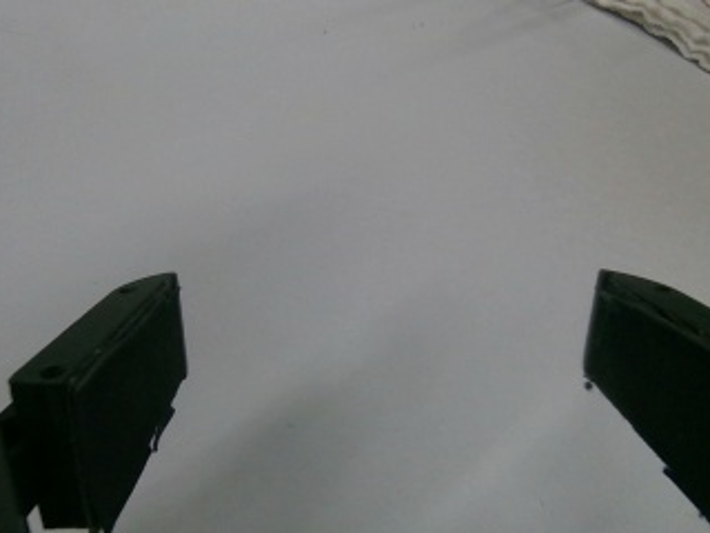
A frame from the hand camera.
When you look at this photo, can you tell me which of the two, point 418,385 or point 9,165, is positioned farther away from the camera that took it?

That's point 9,165.

Using depth, how far is point 9,165 from point 411,258?

They're about 6.7 inches apart.

depth check: point 209,74 vs point 384,296, which is farther

Point 209,74 is the more distant one.

what depth is point 411,258 at

Somewhere near 7.3 inches.

